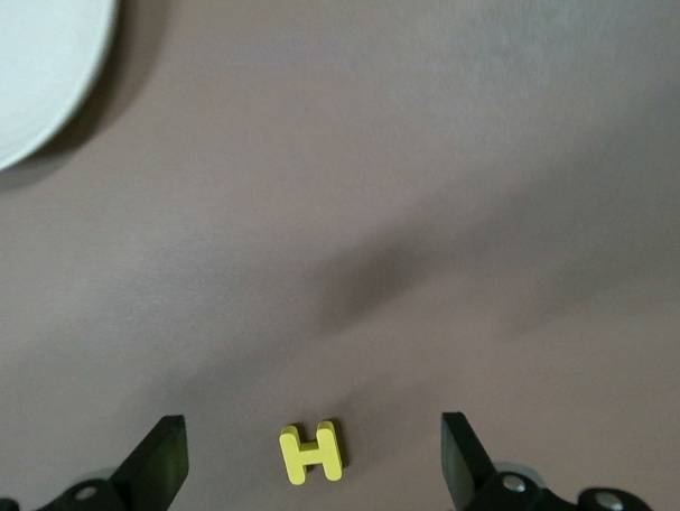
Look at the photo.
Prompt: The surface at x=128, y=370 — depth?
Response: 23.9 cm

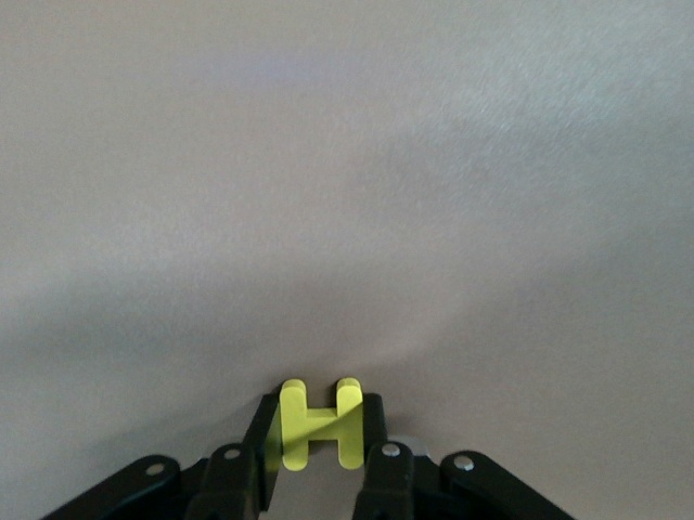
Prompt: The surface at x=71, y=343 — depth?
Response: 16.0 cm

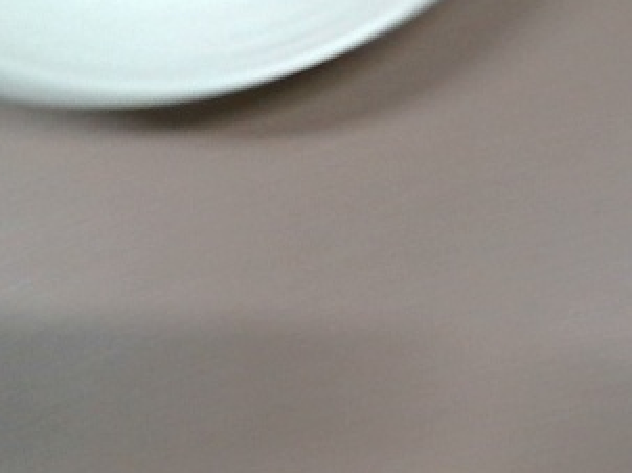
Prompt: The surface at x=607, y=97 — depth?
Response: 18.6 cm

